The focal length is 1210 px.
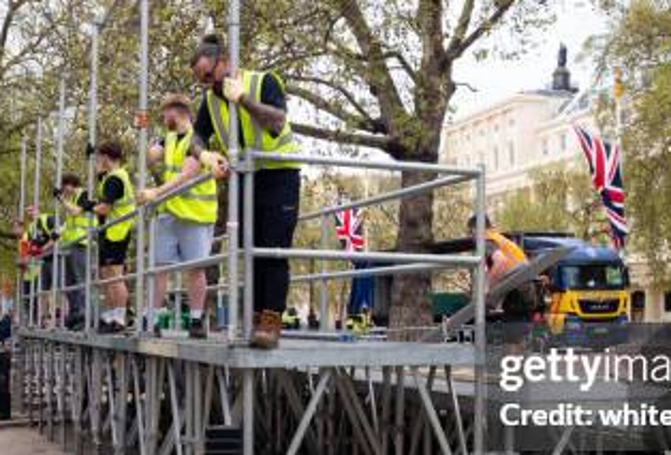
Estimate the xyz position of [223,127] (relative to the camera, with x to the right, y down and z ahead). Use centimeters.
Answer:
(-72, -64, 775)

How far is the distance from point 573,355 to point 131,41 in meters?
12.6

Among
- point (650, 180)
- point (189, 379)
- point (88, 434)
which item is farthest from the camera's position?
point (650, 180)

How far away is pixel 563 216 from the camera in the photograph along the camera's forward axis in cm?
5025

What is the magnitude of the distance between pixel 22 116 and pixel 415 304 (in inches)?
582

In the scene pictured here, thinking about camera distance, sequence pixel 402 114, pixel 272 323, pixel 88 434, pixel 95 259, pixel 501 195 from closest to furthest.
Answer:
pixel 272 323, pixel 95 259, pixel 88 434, pixel 402 114, pixel 501 195

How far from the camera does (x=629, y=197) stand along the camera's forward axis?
117 ft

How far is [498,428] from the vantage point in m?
8.03

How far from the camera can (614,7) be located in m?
22.4

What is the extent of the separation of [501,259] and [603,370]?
239 centimetres

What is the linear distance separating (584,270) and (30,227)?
1642 centimetres

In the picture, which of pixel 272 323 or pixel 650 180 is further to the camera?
pixel 650 180

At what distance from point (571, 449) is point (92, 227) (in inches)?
216

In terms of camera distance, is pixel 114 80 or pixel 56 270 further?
pixel 114 80

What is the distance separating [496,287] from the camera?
9156 millimetres

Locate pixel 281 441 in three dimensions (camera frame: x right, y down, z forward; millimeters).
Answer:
(-575, 2260, 12735)

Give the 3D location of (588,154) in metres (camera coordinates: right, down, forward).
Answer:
(5.03, -1.44, 23.87)

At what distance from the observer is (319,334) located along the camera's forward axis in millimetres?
9903

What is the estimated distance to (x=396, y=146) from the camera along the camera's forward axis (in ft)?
67.5

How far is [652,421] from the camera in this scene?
8.25m

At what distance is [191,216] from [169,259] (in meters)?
0.57

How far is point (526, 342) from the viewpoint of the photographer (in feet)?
29.0

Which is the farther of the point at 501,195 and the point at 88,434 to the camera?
the point at 501,195
